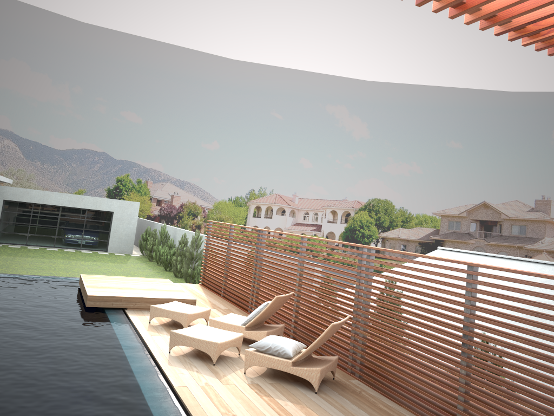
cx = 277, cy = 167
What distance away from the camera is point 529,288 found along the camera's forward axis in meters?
12.1

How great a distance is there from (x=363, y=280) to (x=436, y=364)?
1703 mm

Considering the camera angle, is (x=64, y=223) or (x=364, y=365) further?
(x=64, y=223)

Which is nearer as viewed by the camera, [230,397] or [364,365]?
[230,397]

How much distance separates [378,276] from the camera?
20.3 feet

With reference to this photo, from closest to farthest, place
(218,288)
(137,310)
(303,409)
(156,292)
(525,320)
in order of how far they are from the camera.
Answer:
(525,320), (303,409), (137,310), (156,292), (218,288)

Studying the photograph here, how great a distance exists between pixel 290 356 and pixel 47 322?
13.0 ft

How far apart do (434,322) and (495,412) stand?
1040 millimetres

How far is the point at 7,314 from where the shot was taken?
7.47 metres

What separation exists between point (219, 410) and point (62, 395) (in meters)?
1.55

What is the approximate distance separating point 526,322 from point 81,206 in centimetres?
2370

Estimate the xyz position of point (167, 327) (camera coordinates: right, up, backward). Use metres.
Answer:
(-1.79, -2.62, -7.86)

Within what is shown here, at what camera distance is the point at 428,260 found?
52.9 ft

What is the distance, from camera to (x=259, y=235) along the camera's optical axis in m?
9.96

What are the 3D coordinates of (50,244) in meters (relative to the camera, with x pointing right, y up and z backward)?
(-11.37, -3.81, -23.96)

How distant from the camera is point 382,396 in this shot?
5.75m

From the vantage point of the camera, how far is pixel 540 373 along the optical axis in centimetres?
418

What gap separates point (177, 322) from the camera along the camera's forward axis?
8.31m

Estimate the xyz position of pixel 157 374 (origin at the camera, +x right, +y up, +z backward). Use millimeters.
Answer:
(-1403, -2422, -5623)

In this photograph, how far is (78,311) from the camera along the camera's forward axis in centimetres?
829

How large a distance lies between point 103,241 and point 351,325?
21.1 m

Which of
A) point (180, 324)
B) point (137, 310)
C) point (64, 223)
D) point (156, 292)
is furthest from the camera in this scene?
point (64, 223)

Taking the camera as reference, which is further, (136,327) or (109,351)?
(136,327)
